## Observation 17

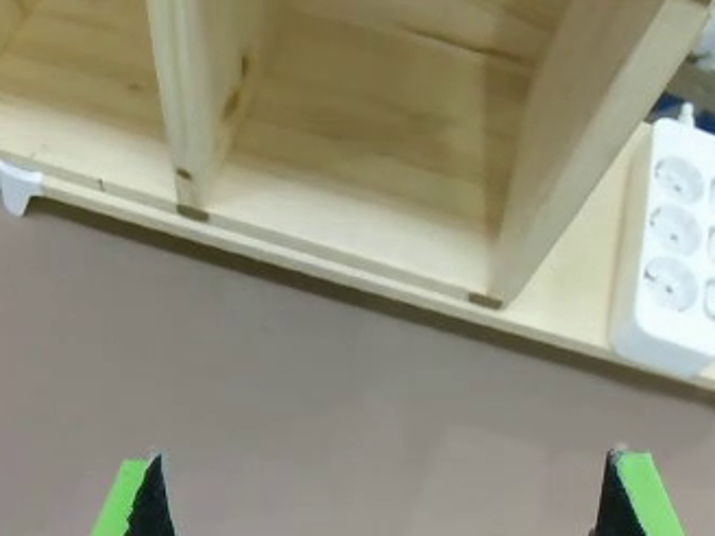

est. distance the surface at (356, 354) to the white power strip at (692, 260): 22.9 centimeters.
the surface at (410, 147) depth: 51.5 centimeters.
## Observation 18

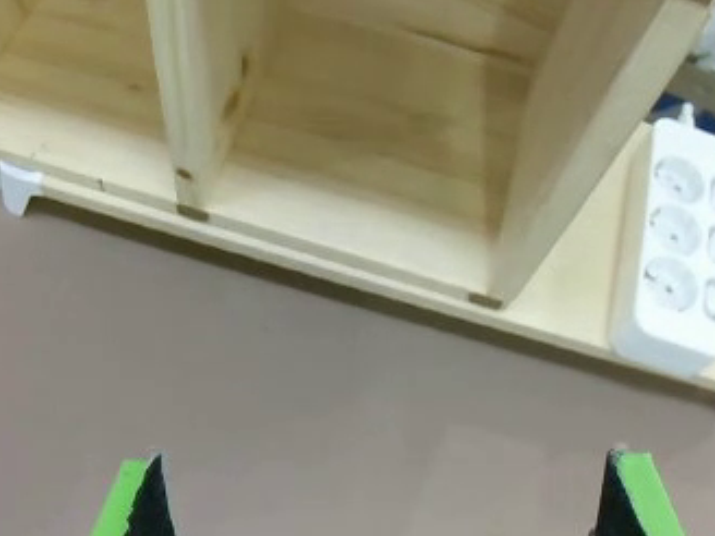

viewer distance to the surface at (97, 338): 50.5 centimeters.
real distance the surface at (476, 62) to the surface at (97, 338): 32.5 centimeters.
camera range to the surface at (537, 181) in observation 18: 41.8 centimeters.
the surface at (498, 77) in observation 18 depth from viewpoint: 54.8 centimeters.
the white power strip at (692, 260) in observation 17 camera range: 48.1 centimeters.
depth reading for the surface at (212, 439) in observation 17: 48.7 centimeters.
